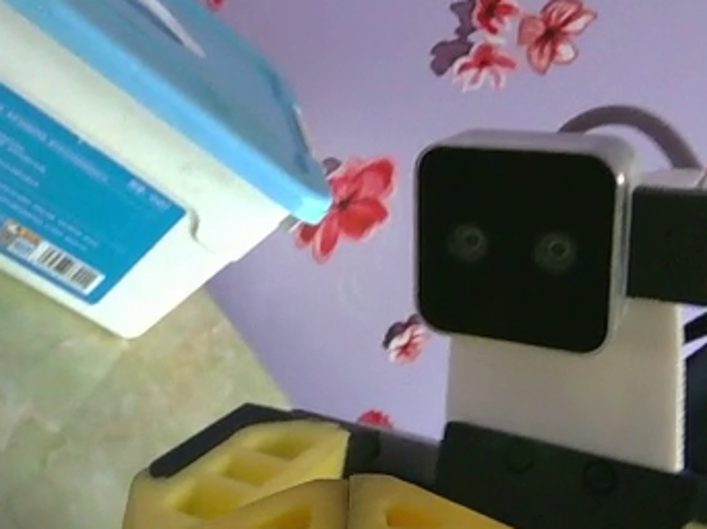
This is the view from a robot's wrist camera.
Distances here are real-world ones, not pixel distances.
Euclidean the spot at (480, 412)–the spot at (255, 114): 0.41 m
Euclidean the spot at (424, 255)–the spot at (490, 434): 0.04 m
Euclidean the spot at (360, 58)–the spot at (428, 209): 0.61 m
the spot at (360, 58) camera distance: 0.76 m
the spot at (32, 226) depth: 0.51 m
